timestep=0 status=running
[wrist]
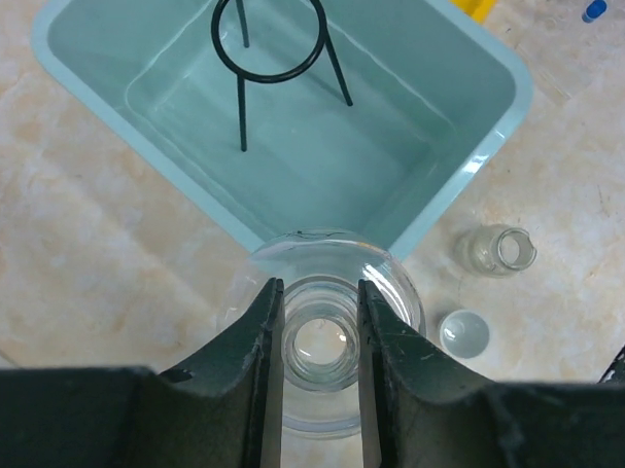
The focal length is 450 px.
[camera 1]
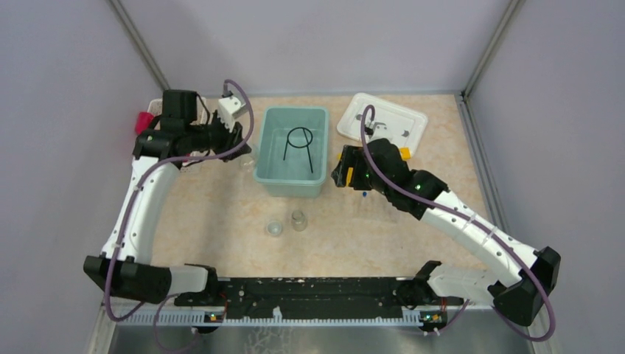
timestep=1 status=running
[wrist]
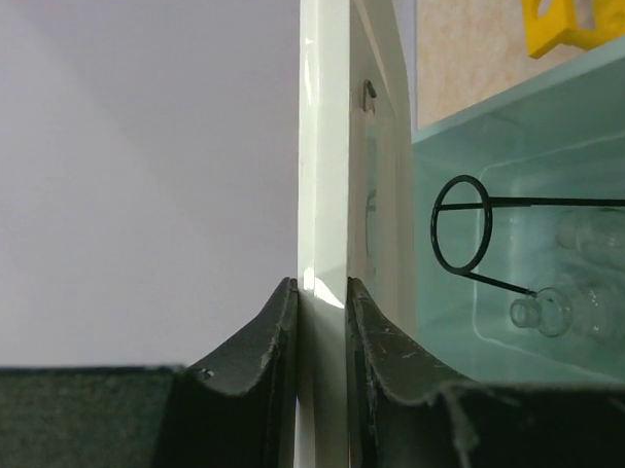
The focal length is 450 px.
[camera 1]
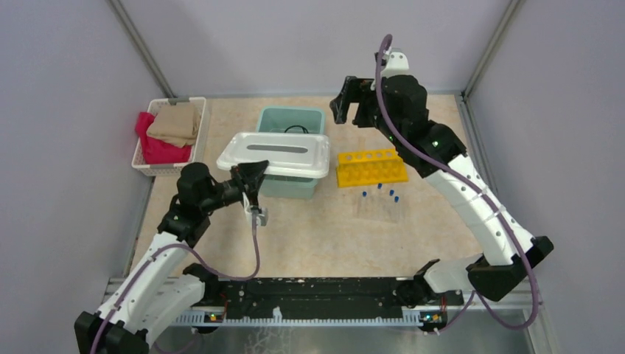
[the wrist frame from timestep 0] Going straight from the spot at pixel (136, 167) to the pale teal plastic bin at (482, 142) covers 32.0 centimetres.
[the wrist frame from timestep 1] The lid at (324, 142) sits 13.1 centimetres from the camera.
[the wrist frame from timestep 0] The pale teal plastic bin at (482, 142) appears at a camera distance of 28.5 centimetres.
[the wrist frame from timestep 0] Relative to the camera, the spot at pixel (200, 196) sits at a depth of 28.4 centimetres.
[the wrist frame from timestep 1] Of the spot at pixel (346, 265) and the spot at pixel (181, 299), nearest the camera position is the spot at pixel (346, 265).
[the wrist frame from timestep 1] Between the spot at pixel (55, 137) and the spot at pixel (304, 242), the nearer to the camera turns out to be the spot at pixel (304, 242).
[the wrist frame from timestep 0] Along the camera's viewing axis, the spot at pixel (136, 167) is 43.6 centimetres out.
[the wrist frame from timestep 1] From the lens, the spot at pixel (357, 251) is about 14.4 centimetres away.
